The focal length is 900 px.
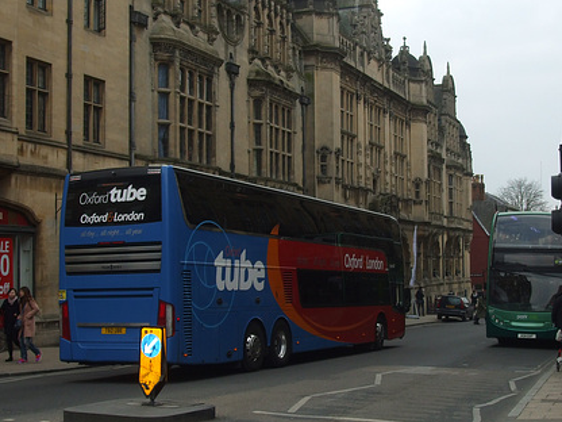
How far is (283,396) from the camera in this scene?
14.8m

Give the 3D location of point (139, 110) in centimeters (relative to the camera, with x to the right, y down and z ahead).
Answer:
(-487, -347, 3129)

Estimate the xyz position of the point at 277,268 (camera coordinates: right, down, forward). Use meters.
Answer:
(-0.08, 1.31, 20.59)

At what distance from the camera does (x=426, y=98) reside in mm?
65195

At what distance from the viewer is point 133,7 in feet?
102

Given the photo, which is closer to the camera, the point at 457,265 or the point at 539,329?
the point at 539,329

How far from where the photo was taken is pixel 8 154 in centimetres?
2341

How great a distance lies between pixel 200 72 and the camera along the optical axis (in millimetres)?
34811

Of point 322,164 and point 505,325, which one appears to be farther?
point 322,164

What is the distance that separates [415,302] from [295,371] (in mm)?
37973

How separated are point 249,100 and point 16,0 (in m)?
15.6

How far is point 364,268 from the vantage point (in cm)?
2580

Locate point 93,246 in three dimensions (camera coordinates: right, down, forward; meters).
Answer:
(-3.53, 0.68, 17.07)

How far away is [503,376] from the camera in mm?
18833

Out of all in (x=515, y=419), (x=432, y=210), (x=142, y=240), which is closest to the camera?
(x=515, y=419)

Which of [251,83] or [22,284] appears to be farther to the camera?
[251,83]

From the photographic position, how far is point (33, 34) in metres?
25.9

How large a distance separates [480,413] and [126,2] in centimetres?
2149

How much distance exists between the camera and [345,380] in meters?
17.5

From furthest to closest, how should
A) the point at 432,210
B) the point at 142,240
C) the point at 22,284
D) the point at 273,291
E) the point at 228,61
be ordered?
the point at 432,210 > the point at 228,61 > the point at 22,284 > the point at 273,291 > the point at 142,240

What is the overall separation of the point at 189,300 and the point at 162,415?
5.79 meters

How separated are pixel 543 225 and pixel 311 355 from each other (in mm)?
8950

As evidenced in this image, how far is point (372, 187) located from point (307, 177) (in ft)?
32.7
